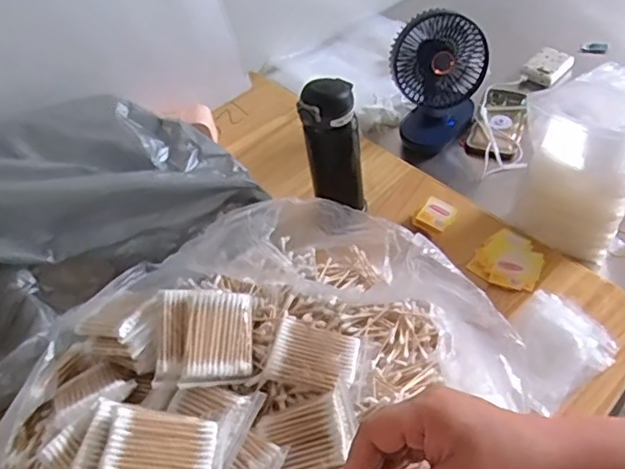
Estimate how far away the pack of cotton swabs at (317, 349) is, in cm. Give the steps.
Endpoints: (271, 347), (355, 374)
Physical size ~ 7.7 cm
Size in pixels = sqrt((355 - 271)**2 + (374 - 347)**2) = 88 px
Focal length ~ 590 px
Distance = focal length * physical size / size in pixels = 590 * 7.7 / 88 = 51.6 cm
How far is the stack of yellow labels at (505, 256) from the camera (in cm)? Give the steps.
Endpoints: (476, 249), (537, 282)
Physical size ~ 8.3 cm
Size in pixels = sqrt((537 - 476)**2 + (282 - 249)**2) = 69 px
Distance = focal length * physical size / size in pixels = 590 * 8.3 / 69 = 71.0 cm
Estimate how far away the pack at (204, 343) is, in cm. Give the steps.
Endpoints: (156, 339), (252, 339)
Physical size ~ 8.1 cm
Size in pixels = 252 - 156 = 96 px
Distance = focal length * physical size / size in pixels = 590 * 8.1 / 96 = 49.8 cm
